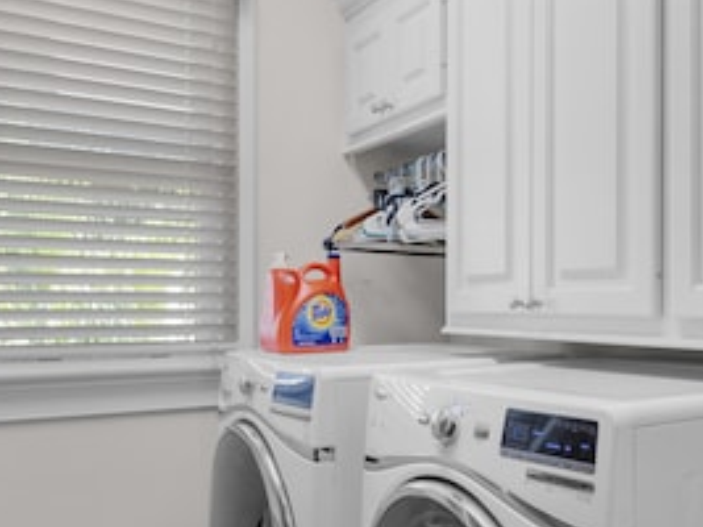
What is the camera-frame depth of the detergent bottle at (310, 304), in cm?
216.4
